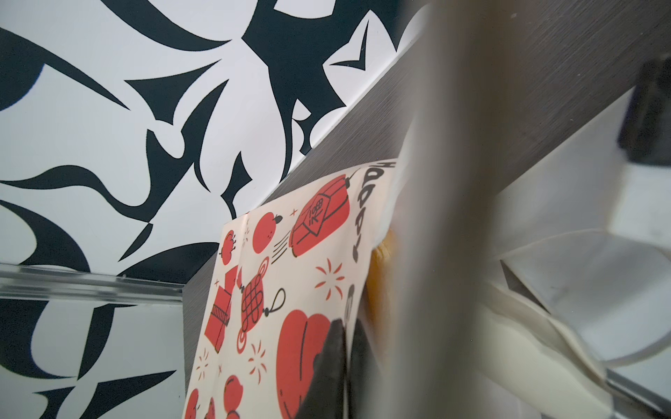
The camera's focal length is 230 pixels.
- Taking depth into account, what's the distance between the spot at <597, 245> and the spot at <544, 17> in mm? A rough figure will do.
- 257mm
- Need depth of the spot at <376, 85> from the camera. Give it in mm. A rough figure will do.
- 395mm
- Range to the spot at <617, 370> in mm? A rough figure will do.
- 159mm
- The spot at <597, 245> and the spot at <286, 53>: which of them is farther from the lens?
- the spot at <286, 53>
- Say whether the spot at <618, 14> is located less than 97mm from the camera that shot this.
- no
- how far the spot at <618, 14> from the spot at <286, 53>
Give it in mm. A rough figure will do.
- 384mm
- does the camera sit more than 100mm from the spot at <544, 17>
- yes
